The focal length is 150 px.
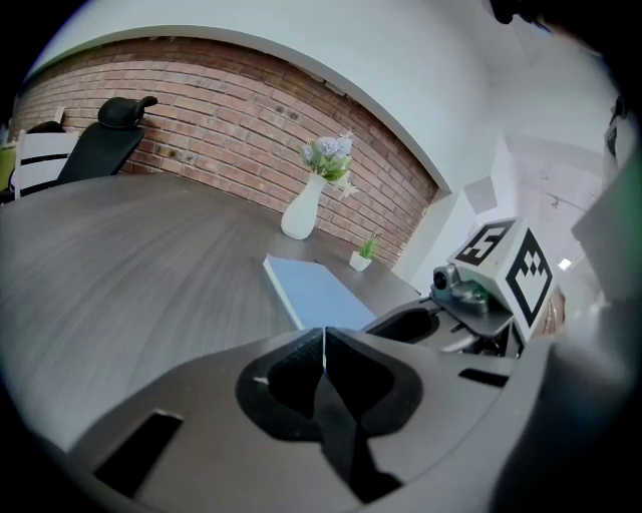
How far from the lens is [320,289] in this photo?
255mm

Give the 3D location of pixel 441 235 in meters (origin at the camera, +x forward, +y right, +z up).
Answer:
(0.869, 0.820, 0.138)

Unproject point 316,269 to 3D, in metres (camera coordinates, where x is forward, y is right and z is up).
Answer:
(0.316, -0.011, -0.027)

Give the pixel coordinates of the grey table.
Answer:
(120, 262)

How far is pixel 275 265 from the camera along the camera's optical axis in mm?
254

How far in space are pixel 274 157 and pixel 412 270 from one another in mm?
1091

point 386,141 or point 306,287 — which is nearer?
point 306,287

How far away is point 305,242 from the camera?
479mm

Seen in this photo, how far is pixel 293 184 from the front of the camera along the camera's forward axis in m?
0.675

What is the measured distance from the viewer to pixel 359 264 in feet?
1.542

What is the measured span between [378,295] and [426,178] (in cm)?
99.5

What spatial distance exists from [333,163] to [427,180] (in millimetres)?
929

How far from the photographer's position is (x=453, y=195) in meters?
0.805

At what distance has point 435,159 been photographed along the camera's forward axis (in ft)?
2.190

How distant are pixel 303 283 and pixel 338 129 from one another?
2.490ft

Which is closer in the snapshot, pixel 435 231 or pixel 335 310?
pixel 335 310

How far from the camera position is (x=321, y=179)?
412mm

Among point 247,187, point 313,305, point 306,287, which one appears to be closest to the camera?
point 313,305
